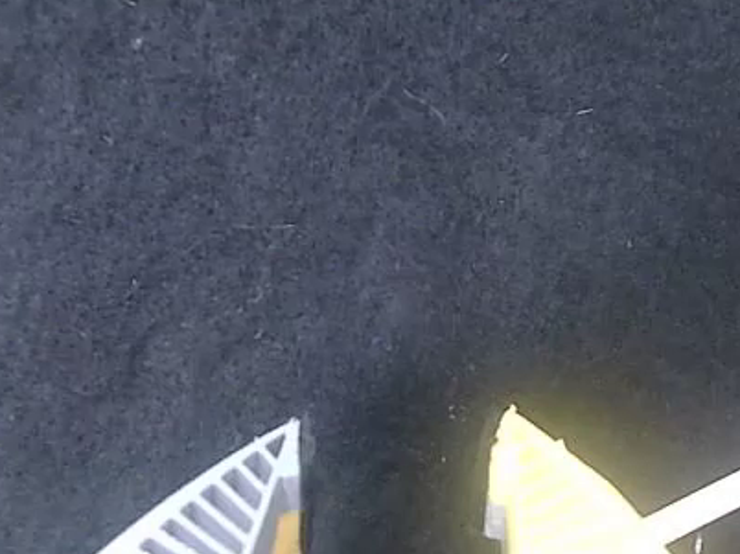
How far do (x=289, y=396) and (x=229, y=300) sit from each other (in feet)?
0.066

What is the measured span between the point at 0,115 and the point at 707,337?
135 mm

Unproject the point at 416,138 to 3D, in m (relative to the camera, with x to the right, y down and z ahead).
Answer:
(0.009, -0.025, 0.156)

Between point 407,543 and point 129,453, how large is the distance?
0.051m

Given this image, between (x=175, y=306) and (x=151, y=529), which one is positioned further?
(x=175, y=306)

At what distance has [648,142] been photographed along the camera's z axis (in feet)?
0.520

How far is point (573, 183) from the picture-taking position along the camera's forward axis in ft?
0.514

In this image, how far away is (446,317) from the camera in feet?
0.499

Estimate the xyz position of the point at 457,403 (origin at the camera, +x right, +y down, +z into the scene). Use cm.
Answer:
(1.6, 2.3, 15.0)

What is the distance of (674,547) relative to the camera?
0.495 feet

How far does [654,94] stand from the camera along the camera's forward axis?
0.160m

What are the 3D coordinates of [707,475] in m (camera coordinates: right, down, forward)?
(0.062, 0.037, 0.152)

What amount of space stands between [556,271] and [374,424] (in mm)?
44

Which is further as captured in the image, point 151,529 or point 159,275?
point 159,275

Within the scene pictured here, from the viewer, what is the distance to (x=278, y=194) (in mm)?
154

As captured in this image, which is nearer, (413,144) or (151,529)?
(151,529)

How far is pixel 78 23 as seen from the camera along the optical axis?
0.511 feet

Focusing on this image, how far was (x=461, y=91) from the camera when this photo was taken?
0.517 feet

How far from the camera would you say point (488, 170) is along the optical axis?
156 mm

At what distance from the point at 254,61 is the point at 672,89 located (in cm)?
7.9
